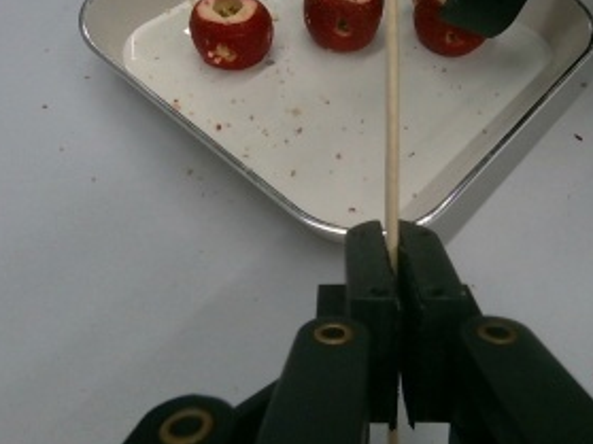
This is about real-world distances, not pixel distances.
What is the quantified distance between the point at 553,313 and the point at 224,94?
0.431ft

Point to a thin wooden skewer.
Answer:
(392, 115)

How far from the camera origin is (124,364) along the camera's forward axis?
12.4cm

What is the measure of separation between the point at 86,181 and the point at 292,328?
0.273ft

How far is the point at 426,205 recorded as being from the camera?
0.144 meters

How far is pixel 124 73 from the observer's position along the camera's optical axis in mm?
153

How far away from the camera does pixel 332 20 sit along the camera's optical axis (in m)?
0.168

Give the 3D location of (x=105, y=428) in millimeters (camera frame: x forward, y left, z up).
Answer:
(116, 47, -51)

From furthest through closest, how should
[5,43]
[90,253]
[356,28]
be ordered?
[5,43] > [356,28] > [90,253]

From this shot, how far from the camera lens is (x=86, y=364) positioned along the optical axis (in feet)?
0.408

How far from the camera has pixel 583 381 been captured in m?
0.117

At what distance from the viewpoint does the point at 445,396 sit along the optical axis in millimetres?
72

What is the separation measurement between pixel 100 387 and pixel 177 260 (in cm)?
3.9

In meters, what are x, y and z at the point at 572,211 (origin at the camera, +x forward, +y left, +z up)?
(0.145, -0.092, 0.004)

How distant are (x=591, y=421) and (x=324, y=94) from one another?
0.142 m

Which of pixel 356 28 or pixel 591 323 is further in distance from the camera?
pixel 356 28

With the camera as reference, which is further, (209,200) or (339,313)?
(209,200)

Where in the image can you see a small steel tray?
(513, 139)

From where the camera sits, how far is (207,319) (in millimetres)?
130
